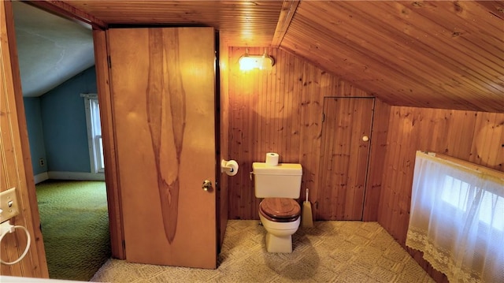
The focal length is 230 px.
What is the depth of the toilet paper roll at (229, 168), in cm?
223.0
